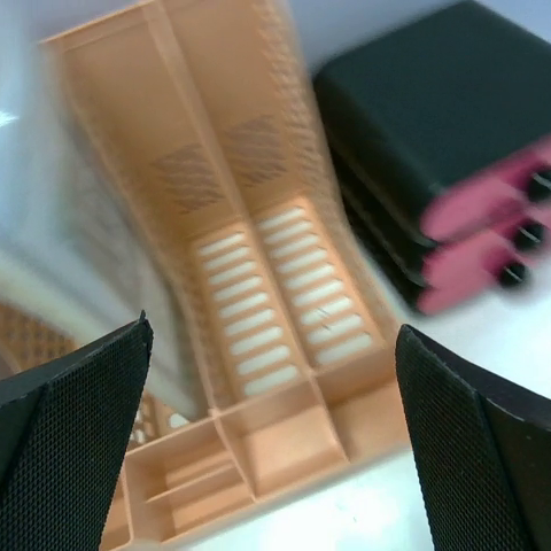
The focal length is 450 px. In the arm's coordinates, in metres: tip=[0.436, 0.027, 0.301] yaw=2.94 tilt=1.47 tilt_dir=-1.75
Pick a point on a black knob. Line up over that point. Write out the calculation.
Black knob: pixel (546, 180)
Where the gripper would land: (363, 483)
Error right in the picture ≈ 0.161 m
Error up in the picture ≈ 0.169 m
Picture right, in the arm's axes = (cos(yaw), sin(yaw)) = (cos(2.94), sin(2.94)) = (-0.980, 0.200)
Picture up, in the arm's axes = (-sin(yaw), cos(yaw)) = (-0.200, -0.980)
Move = error right * picture right + error up * picture up = 0.161 * (-0.980, 0.200) + 0.169 * (-0.200, -0.980) = (-0.192, -0.133) m
New position = tip + move = (0.436, 0.027) + (-0.192, -0.133) = (0.244, -0.106) m
Length of the move = sqrt((-0.192)^2 + (-0.133)^2) = 0.234 m
Already lined up (within 0.02 m)? 0.234 >= 0.02, so no
